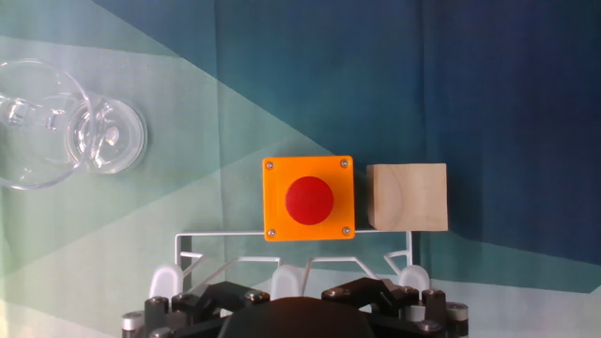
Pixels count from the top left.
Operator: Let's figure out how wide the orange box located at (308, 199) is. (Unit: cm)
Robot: Roughly 7.6 cm.
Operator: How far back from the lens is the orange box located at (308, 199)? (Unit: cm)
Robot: 34.2 cm from the camera.
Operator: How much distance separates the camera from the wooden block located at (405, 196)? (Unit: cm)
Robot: 37.4 cm.
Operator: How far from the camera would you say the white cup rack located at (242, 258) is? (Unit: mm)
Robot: The white cup rack located at (242, 258) sits about 424 mm away.
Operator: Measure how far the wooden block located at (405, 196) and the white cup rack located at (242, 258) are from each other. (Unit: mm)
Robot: Around 172 mm.
